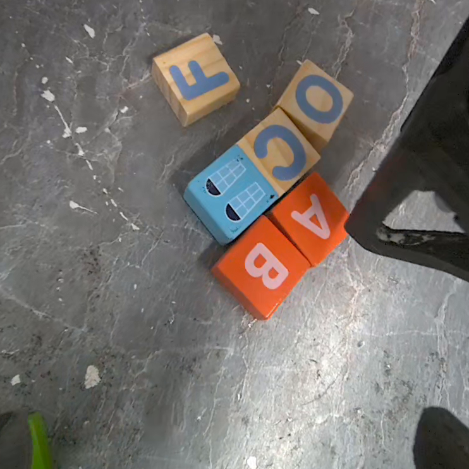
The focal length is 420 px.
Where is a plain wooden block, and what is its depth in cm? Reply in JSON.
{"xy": [315, 100], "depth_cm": 20.1}
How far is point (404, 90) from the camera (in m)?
0.232
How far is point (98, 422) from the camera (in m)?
0.161
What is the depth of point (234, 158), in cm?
18.0
